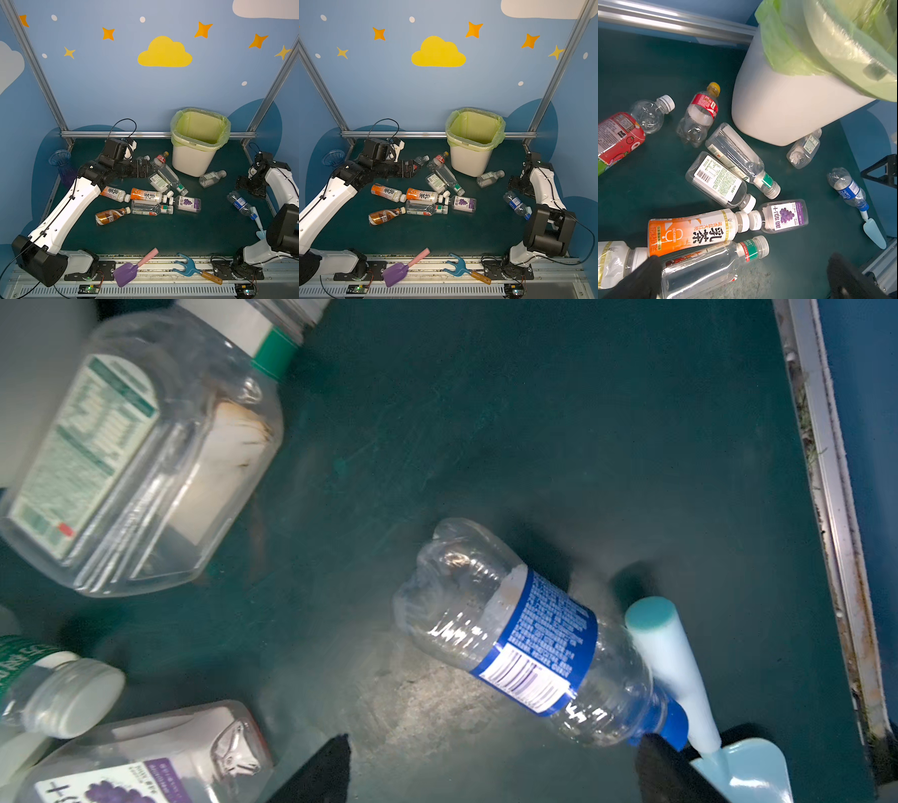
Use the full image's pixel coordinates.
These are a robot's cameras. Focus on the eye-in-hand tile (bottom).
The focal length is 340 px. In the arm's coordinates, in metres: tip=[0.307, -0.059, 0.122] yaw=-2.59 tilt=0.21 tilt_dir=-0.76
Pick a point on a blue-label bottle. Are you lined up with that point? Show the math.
Blue-label bottle: at (514, 642)
Spot straight below the gripper: (490, 654)
Error right in the image ≈ 0.010 m
Error up in the image ≈ 0.005 m
Image right, in the arm's axes = (cos(yaw), sin(yaw)) = (cos(-2.59), sin(-2.59)) = (-0.852, -0.524)
Image up, in the arm's axes = (-sin(yaw), cos(yaw)) = (0.524, -0.852)
Move = error right × image right + error up × image up = 0.010 × (-0.852, -0.524) + 0.005 × (0.524, -0.852) = (-0.006, -0.010) m
New position = tip + move = (0.307, -0.059) + (-0.006, -0.010) = (0.301, -0.069) m
Length of the move = √((-0.006)² + (-0.010)²) = 0.012 m
Lined up (within 0.02 m)? 0.012 < 0.02, so yes
